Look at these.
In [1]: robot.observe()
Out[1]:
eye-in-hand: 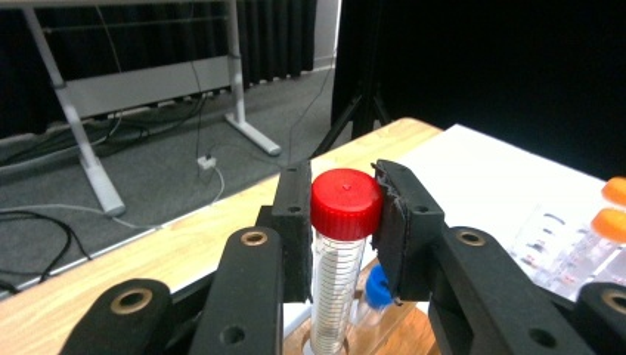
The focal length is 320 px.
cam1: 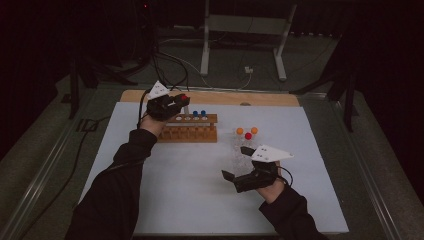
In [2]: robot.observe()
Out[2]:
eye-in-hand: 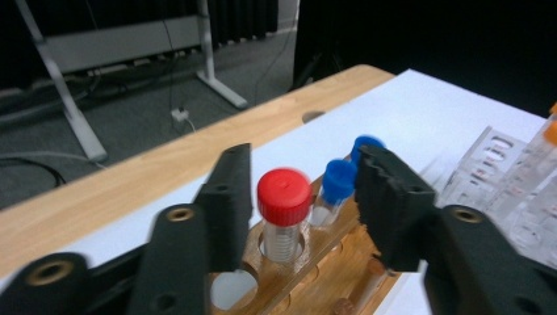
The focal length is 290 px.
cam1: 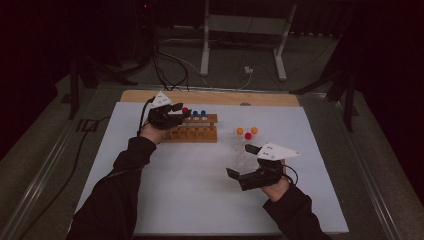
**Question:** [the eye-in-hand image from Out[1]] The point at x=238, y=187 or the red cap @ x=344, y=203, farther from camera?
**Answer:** Farther: the point at x=238, y=187

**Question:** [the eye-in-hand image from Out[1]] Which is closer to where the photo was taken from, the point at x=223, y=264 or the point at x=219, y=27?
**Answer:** The point at x=223, y=264 is in front.

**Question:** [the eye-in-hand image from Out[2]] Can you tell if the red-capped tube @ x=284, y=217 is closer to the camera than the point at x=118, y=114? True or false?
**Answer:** True.

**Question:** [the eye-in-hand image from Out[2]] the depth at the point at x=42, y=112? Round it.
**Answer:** It's roughly 143 cm from the lens.

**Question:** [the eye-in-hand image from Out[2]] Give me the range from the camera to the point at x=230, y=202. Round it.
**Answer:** It's about 8 cm away.

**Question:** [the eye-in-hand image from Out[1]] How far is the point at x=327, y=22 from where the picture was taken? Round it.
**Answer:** The depth is 248 cm.

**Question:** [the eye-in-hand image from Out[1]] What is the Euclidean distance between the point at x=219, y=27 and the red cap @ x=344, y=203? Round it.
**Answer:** They're about 206 cm apart.

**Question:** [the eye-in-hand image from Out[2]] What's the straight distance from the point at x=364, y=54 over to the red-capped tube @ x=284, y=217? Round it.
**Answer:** roughly 136 cm

